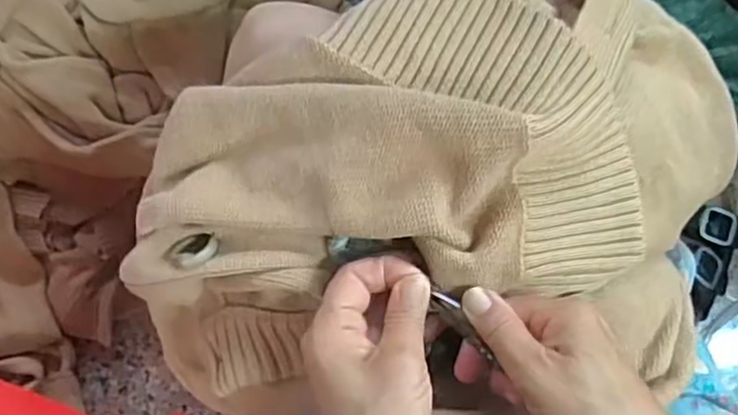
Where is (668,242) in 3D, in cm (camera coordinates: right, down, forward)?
(19.9, 2.4, 44.5)

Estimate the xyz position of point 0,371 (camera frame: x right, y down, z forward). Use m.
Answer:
(-0.404, 0.185, 0.783)

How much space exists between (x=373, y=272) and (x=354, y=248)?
0.034 meters

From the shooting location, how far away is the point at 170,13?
70.1 centimetres

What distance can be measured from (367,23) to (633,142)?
165 mm

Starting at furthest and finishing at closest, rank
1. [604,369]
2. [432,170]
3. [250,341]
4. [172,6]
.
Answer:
[172,6] → [250,341] → [432,170] → [604,369]

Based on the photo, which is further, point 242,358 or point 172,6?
point 172,6

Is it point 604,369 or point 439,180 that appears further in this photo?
point 439,180

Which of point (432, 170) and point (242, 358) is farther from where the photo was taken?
point (242, 358)

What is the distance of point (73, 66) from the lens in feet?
2.331

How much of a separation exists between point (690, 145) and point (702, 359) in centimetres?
14.0

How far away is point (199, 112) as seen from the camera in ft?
1.313

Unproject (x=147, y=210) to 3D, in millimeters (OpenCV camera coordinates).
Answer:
(-122, 4, 402)

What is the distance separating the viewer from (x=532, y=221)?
1.216 feet

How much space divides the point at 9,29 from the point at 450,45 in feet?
1.707

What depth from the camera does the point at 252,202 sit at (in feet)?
1.291

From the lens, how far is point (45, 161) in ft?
2.411

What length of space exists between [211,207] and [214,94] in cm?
6.1

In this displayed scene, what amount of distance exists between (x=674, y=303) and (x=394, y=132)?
0.215 metres

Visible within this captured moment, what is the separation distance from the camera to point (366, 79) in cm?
37.7

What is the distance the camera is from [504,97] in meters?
0.366

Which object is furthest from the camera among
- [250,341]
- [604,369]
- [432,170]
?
[250,341]

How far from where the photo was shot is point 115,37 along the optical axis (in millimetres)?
701
